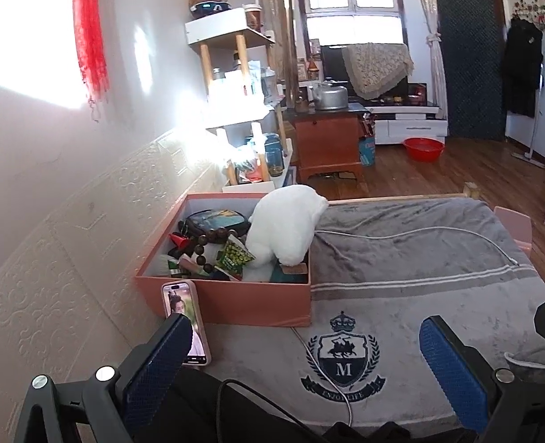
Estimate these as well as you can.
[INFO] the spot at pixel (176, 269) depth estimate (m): 0.50
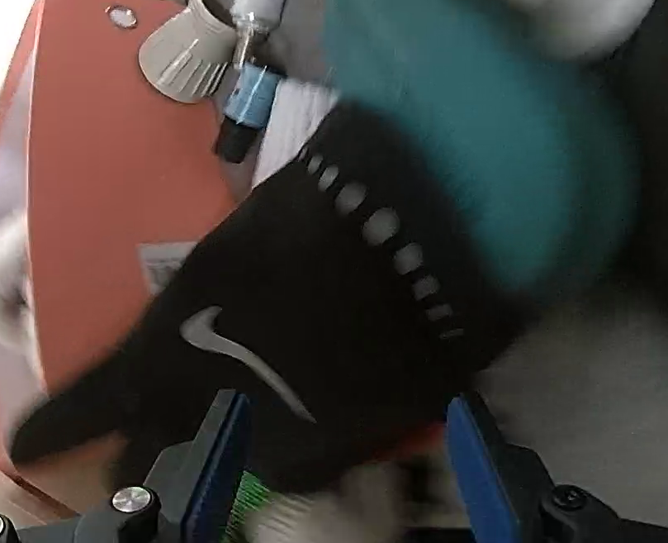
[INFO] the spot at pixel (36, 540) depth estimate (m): 0.07
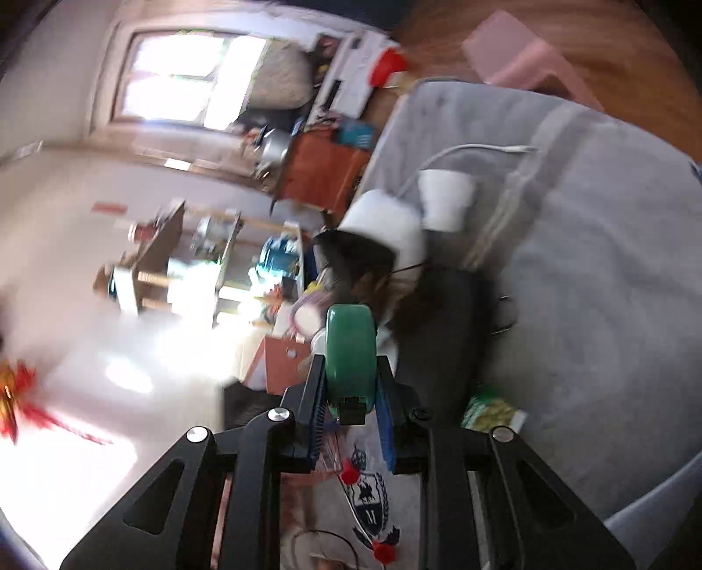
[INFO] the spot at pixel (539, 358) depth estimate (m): 0.15
